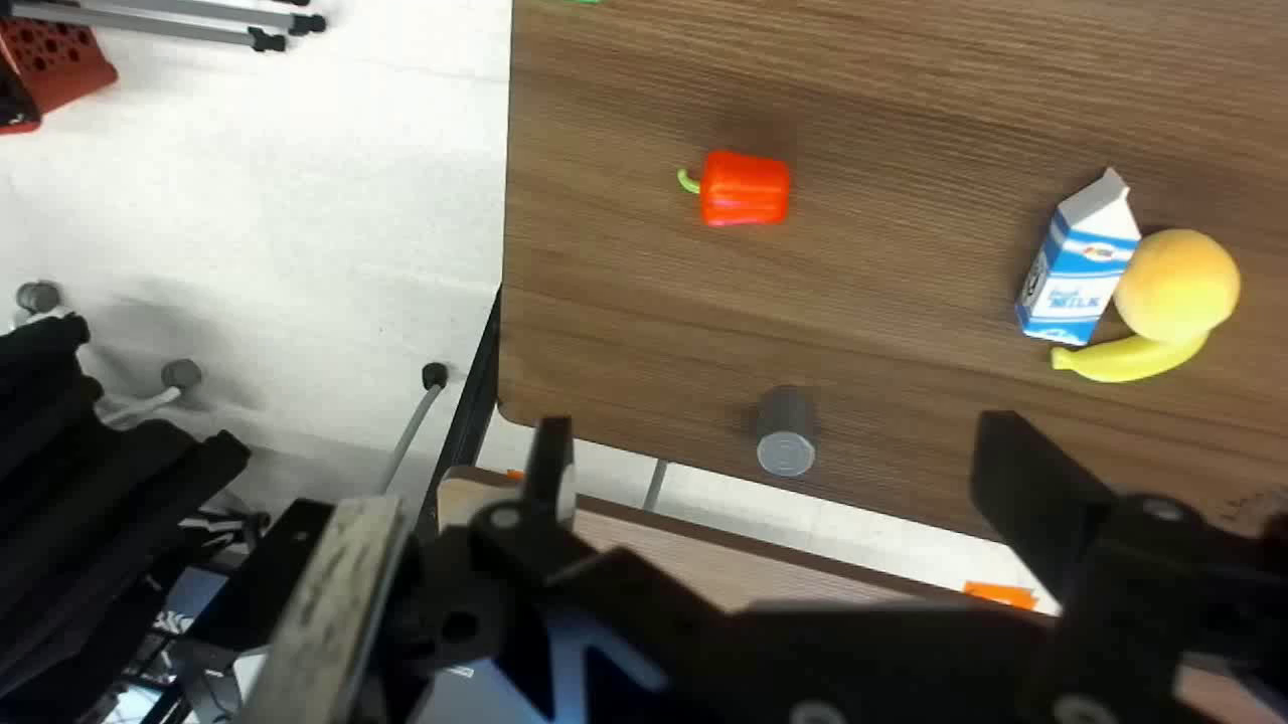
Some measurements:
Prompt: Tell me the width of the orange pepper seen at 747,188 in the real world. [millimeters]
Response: About 47 mm

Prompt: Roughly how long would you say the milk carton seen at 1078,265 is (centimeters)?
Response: About 10.5 cm

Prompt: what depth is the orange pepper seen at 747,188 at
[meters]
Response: About 0.471 m

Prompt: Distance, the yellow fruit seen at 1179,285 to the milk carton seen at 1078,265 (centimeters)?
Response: About 5.3 cm

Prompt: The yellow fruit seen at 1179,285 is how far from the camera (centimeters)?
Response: About 42.1 cm

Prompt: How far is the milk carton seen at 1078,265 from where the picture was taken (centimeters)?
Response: About 43.6 cm

